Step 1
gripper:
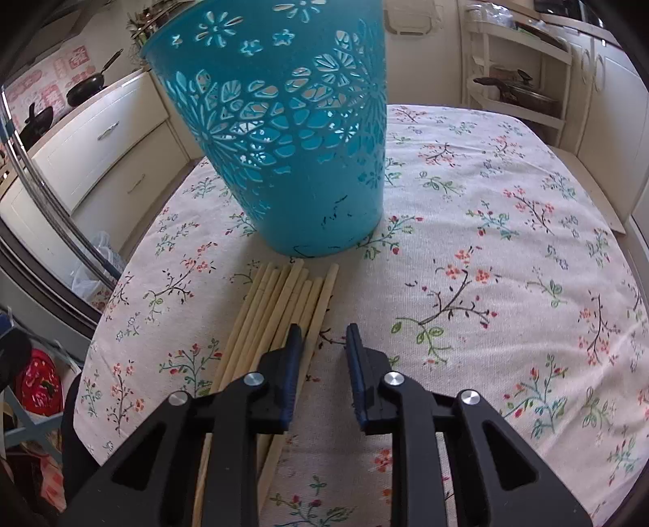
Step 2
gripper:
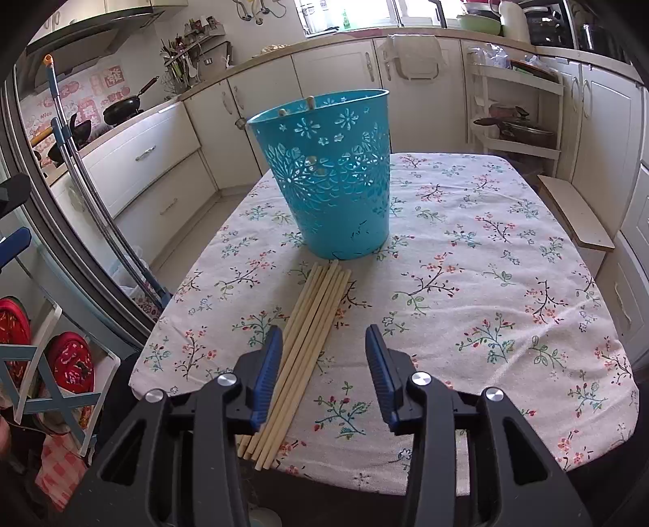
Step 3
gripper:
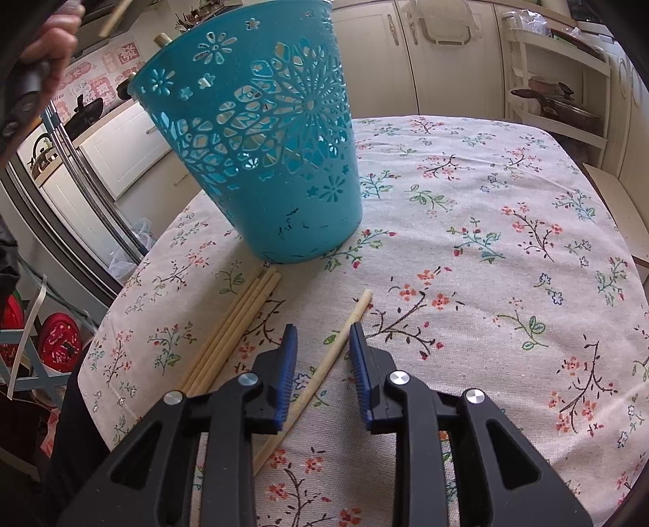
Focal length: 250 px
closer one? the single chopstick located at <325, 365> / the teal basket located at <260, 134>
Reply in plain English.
Going with the teal basket.
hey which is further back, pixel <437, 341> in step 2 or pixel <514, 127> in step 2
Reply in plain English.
Pixel <514, 127> in step 2 is more distant.
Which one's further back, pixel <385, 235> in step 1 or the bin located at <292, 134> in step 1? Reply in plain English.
Pixel <385, 235> in step 1, by depth.
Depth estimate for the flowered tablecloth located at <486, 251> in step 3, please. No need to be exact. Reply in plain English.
That's 0.13 meters.
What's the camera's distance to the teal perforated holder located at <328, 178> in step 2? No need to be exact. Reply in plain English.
Somewhere near 0.19 meters.
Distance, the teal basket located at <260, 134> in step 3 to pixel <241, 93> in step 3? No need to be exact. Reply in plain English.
approx 0.02 meters
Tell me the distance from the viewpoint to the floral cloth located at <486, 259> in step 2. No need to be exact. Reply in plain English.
Looks like 0.22 meters.
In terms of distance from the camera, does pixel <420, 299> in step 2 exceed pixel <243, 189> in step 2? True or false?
False
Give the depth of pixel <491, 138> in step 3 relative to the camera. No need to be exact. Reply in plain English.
It's 0.22 meters away.
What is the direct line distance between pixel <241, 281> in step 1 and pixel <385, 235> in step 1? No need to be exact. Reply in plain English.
0.11 meters
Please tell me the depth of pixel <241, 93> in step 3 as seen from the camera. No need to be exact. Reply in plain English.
Approximately 0.08 meters.
